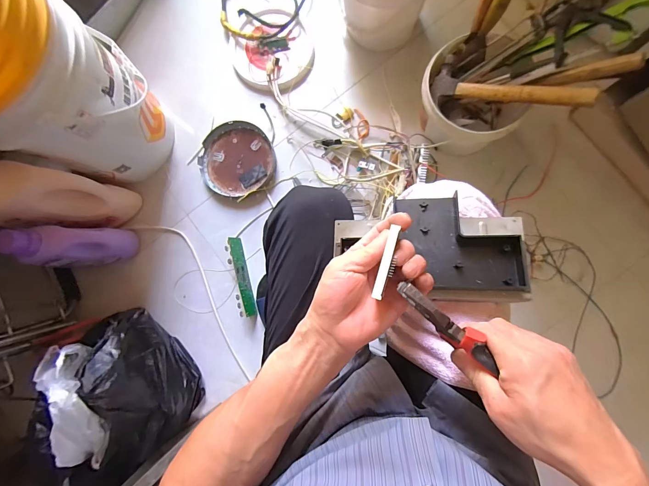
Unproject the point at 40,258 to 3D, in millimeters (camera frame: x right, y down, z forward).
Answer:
(-575, 33, 661)

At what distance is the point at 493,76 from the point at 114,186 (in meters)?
0.92

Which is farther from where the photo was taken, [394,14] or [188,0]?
[188,0]

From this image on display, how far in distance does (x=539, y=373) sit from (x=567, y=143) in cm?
74.0

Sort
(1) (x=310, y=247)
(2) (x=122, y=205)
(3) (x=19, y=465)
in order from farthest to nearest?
(2) (x=122, y=205), (3) (x=19, y=465), (1) (x=310, y=247)

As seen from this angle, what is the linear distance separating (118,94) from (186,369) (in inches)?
24.80

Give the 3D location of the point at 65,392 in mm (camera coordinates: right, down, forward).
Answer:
(-411, 239, 512)

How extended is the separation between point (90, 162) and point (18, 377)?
0.48 meters

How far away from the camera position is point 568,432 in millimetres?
218

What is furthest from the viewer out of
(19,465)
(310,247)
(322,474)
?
(19,465)

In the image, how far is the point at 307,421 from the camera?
1.225 feet

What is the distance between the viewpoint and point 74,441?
1.885 ft

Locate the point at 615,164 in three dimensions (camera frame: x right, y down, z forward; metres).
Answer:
(0.697, -0.186, 0.725)

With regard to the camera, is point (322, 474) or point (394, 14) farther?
point (394, 14)

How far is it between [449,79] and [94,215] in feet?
2.96

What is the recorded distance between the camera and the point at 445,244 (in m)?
0.39

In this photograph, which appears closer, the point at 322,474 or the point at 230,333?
the point at 322,474

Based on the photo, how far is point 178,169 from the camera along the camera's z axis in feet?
2.85

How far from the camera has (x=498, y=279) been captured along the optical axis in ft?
1.18

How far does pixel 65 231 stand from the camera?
0.68 metres

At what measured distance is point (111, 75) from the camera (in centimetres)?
63.7

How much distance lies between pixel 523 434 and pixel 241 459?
25.6cm

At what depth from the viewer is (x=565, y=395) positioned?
0.23m
